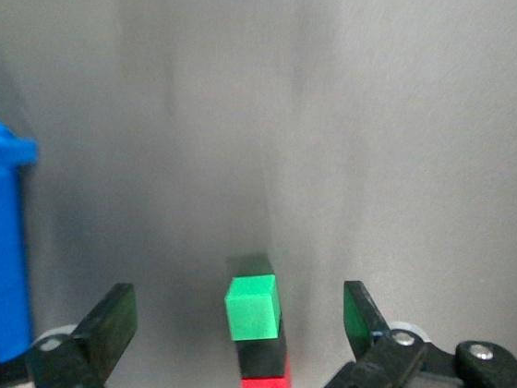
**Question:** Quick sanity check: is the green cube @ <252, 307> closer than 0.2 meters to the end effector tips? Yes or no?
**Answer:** yes

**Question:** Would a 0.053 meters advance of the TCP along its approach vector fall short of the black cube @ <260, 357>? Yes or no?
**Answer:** yes

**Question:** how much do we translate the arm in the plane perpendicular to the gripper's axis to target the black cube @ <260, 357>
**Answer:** right: 0.008 meters, down: 0.091 meters

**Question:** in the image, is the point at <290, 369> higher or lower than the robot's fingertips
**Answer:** lower

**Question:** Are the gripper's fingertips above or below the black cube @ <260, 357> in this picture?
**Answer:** above

